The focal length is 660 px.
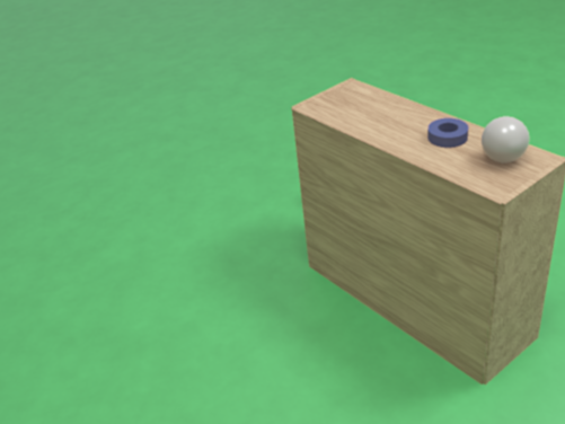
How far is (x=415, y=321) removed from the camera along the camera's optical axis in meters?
1.19

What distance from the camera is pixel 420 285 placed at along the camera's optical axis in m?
1.13

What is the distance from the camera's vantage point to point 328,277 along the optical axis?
4.497 feet

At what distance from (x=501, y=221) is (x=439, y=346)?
1.101 ft

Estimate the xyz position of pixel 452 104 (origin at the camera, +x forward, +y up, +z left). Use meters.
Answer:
(1.928, 0.313, -0.495)

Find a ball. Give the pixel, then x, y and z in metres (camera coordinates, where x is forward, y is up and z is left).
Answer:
(505, 140), at (0.939, 0.101, -0.316)

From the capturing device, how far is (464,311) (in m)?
1.07

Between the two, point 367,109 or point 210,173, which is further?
point 210,173

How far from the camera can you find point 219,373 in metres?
1.20

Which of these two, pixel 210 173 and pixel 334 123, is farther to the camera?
pixel 210 173

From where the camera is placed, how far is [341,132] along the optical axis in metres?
1.11

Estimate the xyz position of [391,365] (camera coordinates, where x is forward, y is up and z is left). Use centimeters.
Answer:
(117.6, -27.3, -19.4)

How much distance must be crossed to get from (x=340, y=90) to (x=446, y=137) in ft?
0.91

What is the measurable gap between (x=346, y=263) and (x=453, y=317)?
0.26m

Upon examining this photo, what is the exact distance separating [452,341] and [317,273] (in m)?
0.35

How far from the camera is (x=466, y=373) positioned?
114.3 cm

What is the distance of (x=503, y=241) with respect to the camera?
945mm
